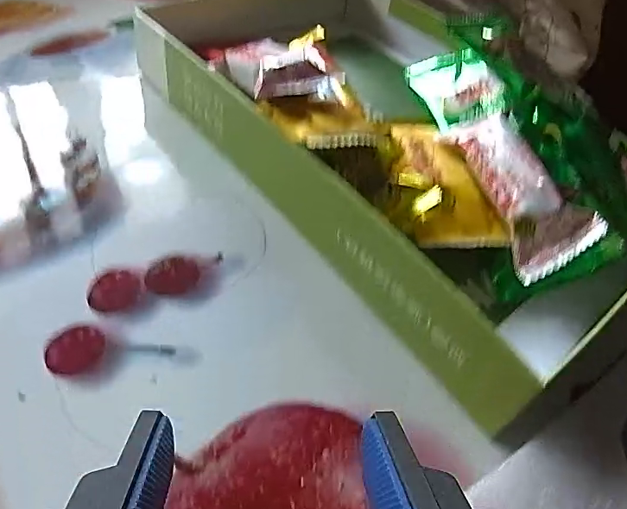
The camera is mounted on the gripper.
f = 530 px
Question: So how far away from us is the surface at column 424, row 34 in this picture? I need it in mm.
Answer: Roughly 281 millimetres.

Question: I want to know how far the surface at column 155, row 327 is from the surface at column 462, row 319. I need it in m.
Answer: Roughly 0.093 metres.

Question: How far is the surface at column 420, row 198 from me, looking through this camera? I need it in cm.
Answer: Roughly 18.0 centimetres.

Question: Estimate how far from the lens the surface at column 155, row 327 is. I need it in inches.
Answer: Roughly 6.3 inches.

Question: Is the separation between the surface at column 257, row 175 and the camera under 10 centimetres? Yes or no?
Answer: No.

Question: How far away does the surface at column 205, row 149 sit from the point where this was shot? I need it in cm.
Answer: Roughly 22.0 centimetres.

